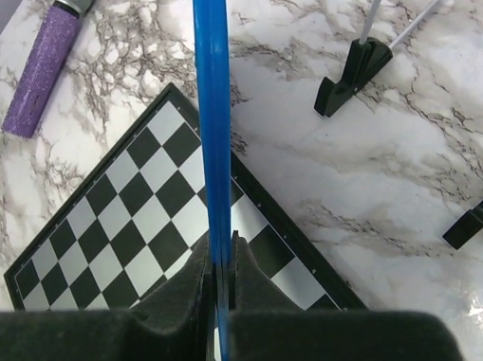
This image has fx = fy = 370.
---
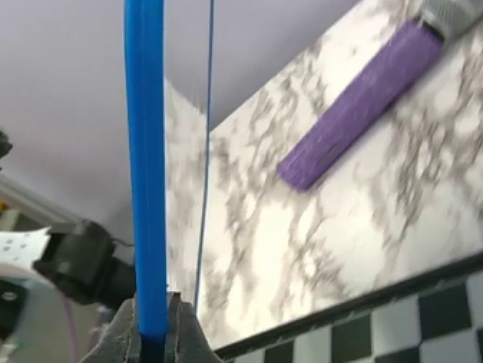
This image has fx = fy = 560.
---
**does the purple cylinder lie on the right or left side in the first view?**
Left

